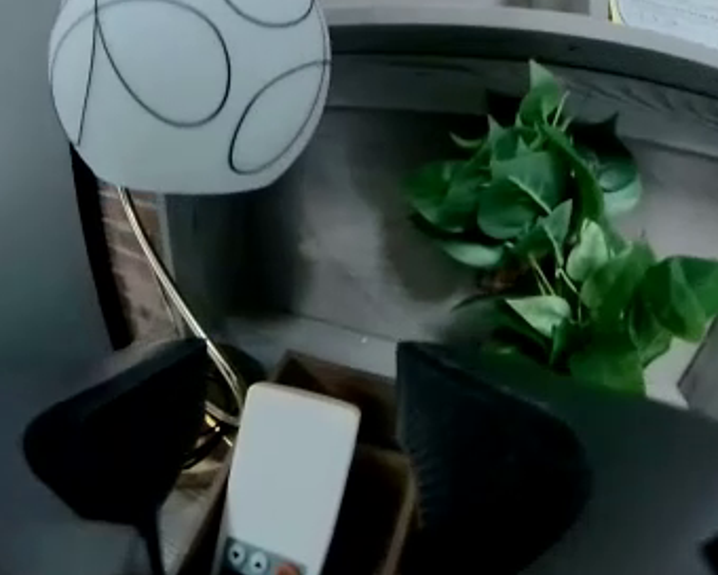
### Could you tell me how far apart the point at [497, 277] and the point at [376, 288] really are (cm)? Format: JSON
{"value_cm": 15.3}

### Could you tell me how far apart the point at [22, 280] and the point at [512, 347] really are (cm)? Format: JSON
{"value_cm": 68.0}

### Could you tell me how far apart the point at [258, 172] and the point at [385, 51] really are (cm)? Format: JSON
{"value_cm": 23.6}

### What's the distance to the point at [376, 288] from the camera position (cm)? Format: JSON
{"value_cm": 44.1}

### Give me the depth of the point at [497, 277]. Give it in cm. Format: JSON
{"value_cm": 37.2}

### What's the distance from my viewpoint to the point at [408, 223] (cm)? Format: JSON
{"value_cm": 37.9}

